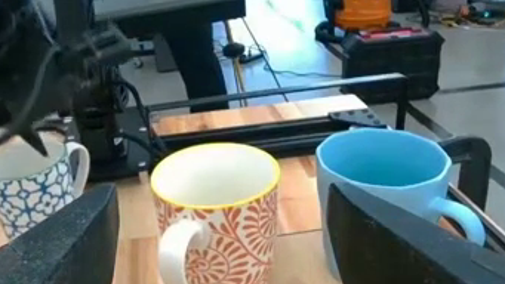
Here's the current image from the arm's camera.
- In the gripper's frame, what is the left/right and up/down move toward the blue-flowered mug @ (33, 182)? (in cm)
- 15.1 centimetres to the left, 15.8 centimetres down
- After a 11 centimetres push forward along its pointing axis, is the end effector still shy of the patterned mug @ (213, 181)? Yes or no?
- yes
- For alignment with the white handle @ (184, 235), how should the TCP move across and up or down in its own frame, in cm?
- 1.1 centimetres to the left, 11.0 centimetres down
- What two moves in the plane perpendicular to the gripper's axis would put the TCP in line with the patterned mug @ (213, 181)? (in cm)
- 1.1 centimetres to the right, 10.9 centimetres down
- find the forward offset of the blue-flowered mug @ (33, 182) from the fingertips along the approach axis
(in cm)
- 29.6 centimetres
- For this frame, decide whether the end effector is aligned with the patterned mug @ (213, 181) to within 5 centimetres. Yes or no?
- no
